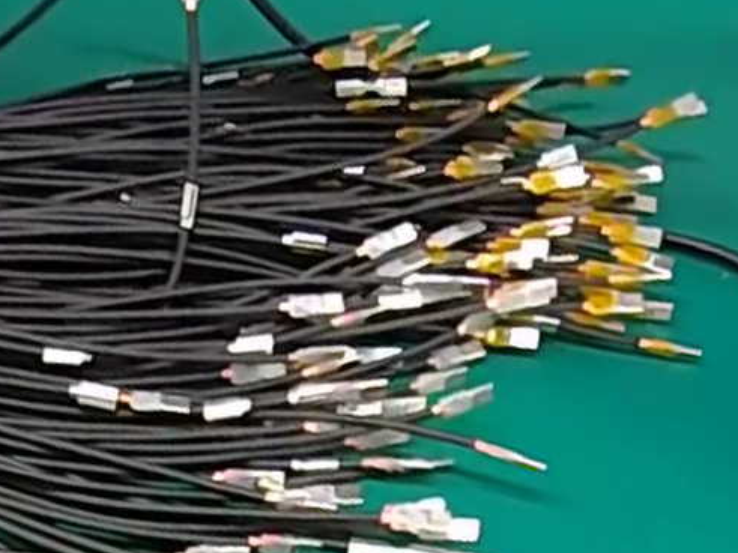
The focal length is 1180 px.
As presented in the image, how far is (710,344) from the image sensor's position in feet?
1.62

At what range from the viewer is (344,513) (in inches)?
16.09

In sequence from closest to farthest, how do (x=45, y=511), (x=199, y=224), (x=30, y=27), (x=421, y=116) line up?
(x=45, y=511) < (x=199, y=224) < (x=421, y=116) < (x=30, y=27)

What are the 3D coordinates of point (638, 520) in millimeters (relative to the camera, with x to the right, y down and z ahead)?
(95, 87, 426)

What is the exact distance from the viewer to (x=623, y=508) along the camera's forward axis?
429 millimetres

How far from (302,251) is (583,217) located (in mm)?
122

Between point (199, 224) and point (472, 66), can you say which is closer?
point (199, 224)

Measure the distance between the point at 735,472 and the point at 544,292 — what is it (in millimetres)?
97

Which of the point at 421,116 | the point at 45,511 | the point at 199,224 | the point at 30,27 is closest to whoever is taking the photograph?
the point at 45,511

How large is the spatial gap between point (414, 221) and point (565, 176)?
0.06 m

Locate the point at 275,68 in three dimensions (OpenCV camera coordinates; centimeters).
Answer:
(-4.6, -10.0, 57.6)

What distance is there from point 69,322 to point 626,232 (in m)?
0.23

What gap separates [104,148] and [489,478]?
22.3 centimetres

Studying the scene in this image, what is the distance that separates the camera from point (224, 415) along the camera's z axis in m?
0.42

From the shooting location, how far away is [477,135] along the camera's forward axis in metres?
0.56

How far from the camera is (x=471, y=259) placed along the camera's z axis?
47.7 centimetres

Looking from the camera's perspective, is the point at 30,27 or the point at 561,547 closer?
the point at 561,547

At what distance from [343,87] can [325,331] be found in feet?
0.48

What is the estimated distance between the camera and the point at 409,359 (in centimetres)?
46.4

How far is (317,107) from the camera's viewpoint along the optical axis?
0.54m

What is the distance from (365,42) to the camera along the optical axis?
581 mm

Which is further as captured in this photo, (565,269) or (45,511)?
(565,269)

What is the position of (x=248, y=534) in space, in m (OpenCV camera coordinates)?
(-0.041, 0.088, 0.399)
